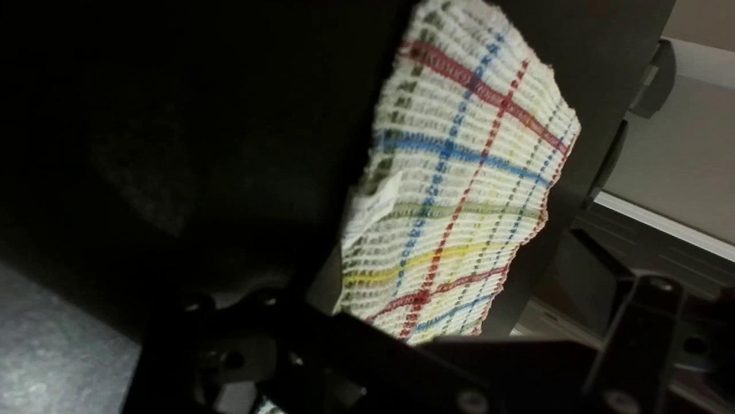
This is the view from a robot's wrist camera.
Prompt: How far apart are pixel (696,106) and pixel (54,396) in real space, point to point? (Unit: inches) Number only.
Response: 92.1

Prompt: What's the depth to pixel (386,147)? (Unit: inches) Number only.
Response: 5.7

Prompt: Let me know how far beyond pixel (54,396) pixel (626,207) sits along the viewing direction. (Unit: inches) Number only.
Response: 77.9

Prompt: What's the distance from my viewpoint to pixel (370,288)? (Unit: inches) Number only.
Response: 7.1

Prompt: Is pixel (696,106) or is pixel (509,96) the farther one from the camera?
Response: pixel (696,106)

